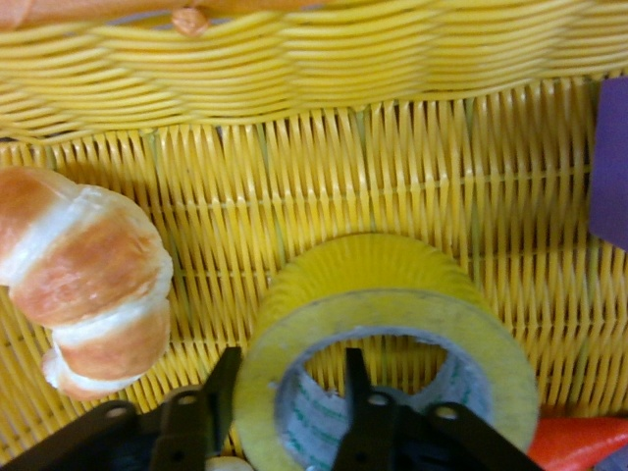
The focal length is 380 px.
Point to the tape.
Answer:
[388, 339]

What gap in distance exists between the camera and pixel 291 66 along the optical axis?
0.401 feet

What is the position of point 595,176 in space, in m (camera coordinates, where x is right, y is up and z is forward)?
(0.110, 0.025, 0.149)

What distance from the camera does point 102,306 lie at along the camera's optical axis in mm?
132

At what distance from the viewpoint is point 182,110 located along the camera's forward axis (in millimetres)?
145

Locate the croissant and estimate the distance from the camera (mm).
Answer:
[83, 270], 127 mm

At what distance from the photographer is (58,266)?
0.412 feet

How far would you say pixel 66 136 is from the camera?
0.517 feet

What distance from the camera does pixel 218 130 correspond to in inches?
6.18

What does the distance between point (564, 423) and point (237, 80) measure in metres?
0.21

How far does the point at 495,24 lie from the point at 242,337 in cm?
15.9

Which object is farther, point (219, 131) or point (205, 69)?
point (219, 131)

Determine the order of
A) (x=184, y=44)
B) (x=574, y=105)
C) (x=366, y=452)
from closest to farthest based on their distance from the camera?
(x=366, y=452)
(x=184, y=44)
(x=574, y=105)

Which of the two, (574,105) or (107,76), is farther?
(574,105)

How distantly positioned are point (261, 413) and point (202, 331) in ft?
0.20

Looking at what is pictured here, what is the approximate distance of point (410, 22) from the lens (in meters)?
0.10

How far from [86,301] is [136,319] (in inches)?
0.73

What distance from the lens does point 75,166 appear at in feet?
0.53

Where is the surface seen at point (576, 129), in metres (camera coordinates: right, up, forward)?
(0.102, 0.044, 0.148)
